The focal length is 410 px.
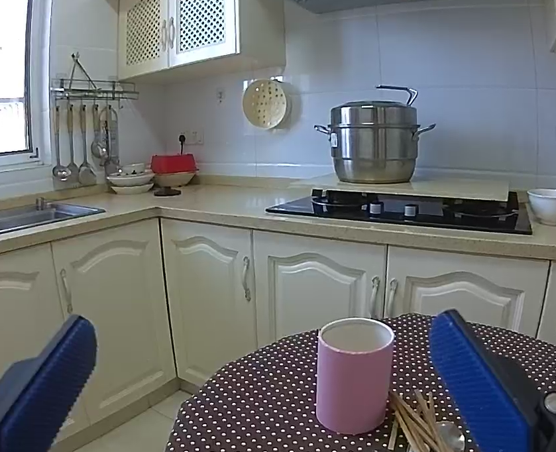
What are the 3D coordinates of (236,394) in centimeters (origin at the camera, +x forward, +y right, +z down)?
(48.9, -5.0, 21.4)

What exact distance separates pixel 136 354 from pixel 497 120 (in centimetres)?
153.5

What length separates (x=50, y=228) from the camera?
1.05 metres

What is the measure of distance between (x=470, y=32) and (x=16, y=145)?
1.90 meters

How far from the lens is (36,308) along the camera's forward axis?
3.339 feet

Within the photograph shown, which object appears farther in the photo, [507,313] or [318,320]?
[318,320]

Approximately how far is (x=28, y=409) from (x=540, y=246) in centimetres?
95.2

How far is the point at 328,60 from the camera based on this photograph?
61.67 inches

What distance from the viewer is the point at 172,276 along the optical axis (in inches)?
56.41

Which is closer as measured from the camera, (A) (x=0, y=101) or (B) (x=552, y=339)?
(B) (x=552, y=339)

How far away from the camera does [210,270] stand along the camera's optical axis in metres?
1.32

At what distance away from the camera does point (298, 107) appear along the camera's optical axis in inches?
66.41

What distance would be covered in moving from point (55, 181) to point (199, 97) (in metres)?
0.82

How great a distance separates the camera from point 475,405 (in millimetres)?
89

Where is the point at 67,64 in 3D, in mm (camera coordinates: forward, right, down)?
(1553, -940, -713)

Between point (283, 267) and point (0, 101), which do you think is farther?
point (0, 101)

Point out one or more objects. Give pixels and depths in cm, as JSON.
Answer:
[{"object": "white bowl", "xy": [551, 206], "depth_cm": 89.6}, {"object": "steel pot", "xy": [374, 143], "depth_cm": 117.0}, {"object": "pink cup", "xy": [354, 375], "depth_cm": 39.1}]

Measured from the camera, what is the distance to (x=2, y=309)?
3.025ft
